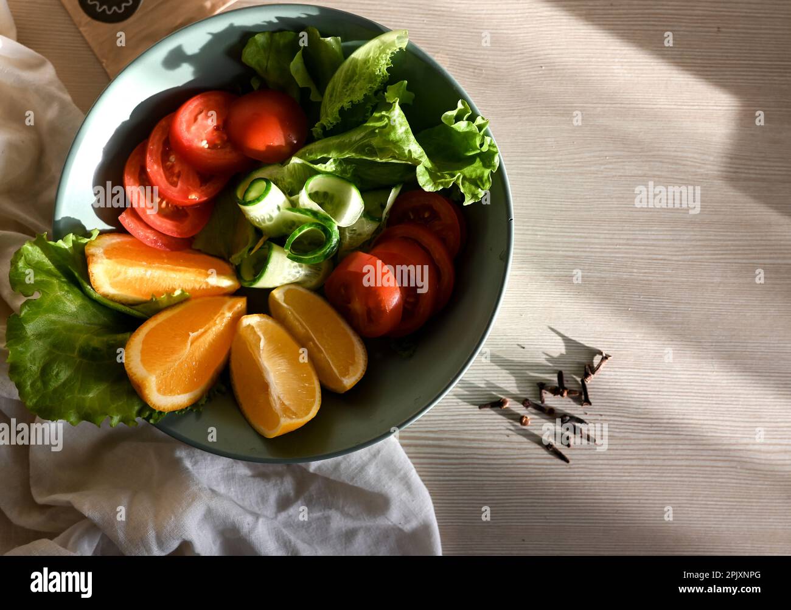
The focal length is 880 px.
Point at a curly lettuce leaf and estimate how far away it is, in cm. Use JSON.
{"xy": [411, 151], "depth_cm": 40.7}
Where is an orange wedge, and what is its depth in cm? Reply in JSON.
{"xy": [153, 271], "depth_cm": 42.8}
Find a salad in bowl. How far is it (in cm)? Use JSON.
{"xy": [256, 243], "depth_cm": 43.9}
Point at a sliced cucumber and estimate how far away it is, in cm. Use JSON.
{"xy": [279, 269], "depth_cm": 42.7}
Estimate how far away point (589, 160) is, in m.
0.487
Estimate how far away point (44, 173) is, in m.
0.481
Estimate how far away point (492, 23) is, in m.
0.488
